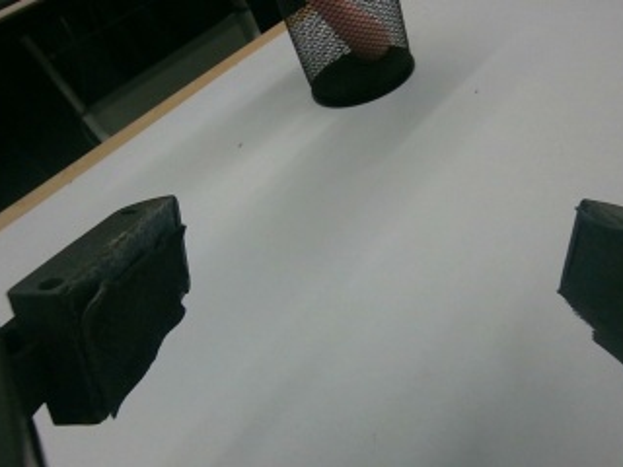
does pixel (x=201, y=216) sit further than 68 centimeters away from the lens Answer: No.
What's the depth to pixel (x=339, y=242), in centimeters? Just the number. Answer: 21.7
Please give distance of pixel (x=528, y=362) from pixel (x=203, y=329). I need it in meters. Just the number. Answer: 0.145
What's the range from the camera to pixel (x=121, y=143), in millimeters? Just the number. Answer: 459
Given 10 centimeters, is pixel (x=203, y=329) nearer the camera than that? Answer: No.
